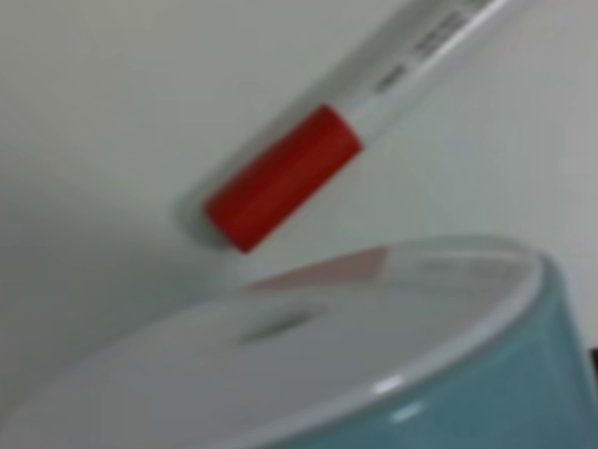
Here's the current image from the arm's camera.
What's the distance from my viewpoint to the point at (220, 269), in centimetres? ~19.8 centimetres.
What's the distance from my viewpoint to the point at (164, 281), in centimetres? ~19.5 centimetres.
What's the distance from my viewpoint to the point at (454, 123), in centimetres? ~20.1 centimetres.
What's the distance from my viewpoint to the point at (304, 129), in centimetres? ~19.2 centimetres.
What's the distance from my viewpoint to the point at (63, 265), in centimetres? ~19.2 centimetres.
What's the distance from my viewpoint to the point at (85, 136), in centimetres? ~19.2 centimetres.
